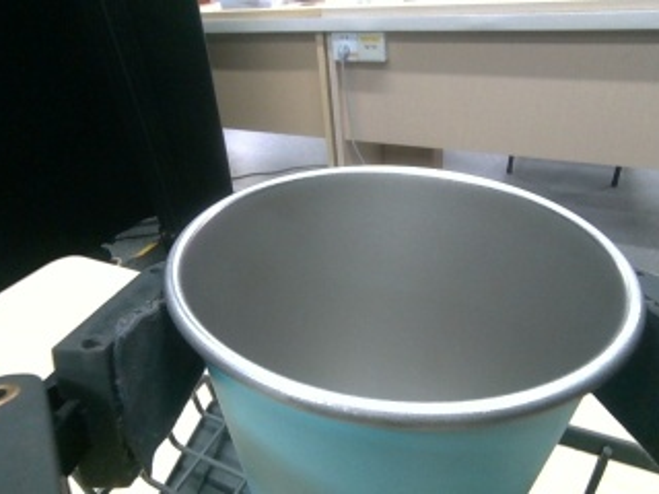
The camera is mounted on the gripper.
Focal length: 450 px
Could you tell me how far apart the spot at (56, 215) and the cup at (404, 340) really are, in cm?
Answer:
approximately 132.3 centimeters
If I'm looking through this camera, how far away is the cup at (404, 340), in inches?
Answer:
approximately 5.6 inches
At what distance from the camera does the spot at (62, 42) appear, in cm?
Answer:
approximately 114.3 centimeters
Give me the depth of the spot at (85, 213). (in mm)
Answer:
approximately 1303 millimeters
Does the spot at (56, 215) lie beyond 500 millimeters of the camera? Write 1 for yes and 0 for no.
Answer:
1
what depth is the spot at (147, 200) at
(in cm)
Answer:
approximately 150.2 centimeters
